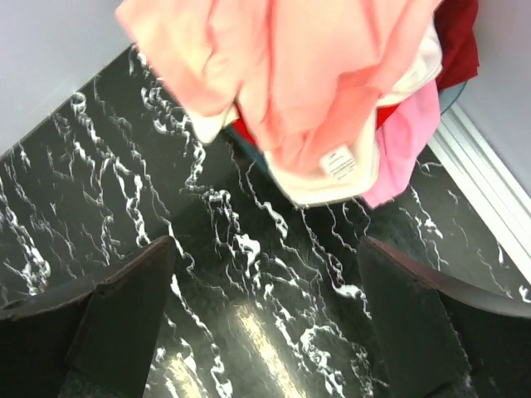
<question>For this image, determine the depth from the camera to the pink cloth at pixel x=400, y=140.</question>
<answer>Depth: 11.9in.</answer>
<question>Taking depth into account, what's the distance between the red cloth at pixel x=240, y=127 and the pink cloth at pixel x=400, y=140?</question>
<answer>Roughly 6.5in.</answer>
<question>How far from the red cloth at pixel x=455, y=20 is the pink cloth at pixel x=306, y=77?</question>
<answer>Around 6.6in, point to point.</answer>
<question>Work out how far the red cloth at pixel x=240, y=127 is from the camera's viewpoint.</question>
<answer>Somewhere near 13.9in.</answer>
